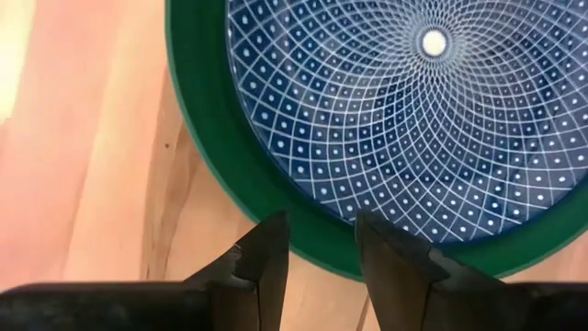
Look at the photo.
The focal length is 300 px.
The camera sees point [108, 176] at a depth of 16.4 cm.
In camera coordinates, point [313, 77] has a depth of 16.5 cm.
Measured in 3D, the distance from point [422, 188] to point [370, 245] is 9.7 cm.
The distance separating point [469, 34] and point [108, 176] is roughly 22.0 cm.
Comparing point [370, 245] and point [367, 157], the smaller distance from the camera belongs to point [370, 245].
